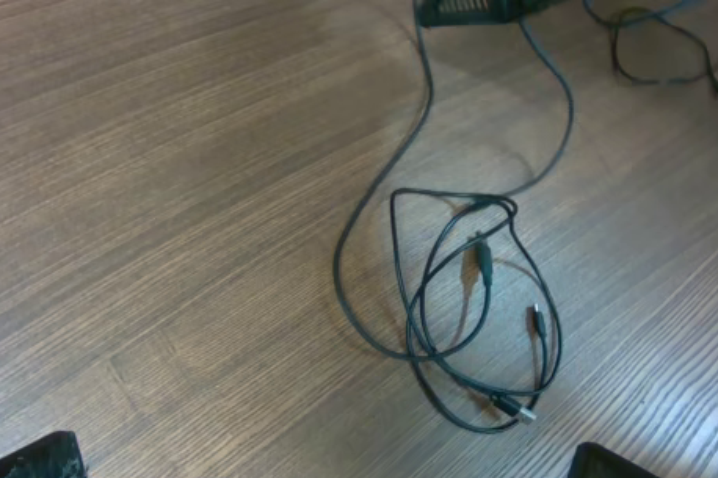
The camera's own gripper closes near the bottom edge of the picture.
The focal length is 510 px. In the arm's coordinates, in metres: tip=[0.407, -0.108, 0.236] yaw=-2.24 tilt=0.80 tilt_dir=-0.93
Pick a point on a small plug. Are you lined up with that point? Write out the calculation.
Small plug: at (507, 405)
Going straight down, the gripper lands at: (227, 448)
Gap right in the image ≈ 0.210 m
Gap up in the image ≈ 0.034 m
Image right, in the arm's axes = (cos(yaw), sin(yaw)) = (cos(-2.24), sin(-2.24)) = (-0.620, -0.784)
Image up, in the arm's axes = (-sin(yaw), cos(yaw)) = (0.784, -0.620)
Move = gap right * image right + gap up * image up = 0.210 * (-0.620, -0.784) + 0.034 * (0.784, -0.620) = (-0.104, -0.186) m
New position = tip + move = (0.407, -0.108) + (-0.104, -0.186) = (0.303, -0.294) m
Length of the move = sqrt((-0.104)^2 + (-0.186)^2) = 0.213 m
Lined up (within 0.02 m)? 0.213 >= 0.02, so no
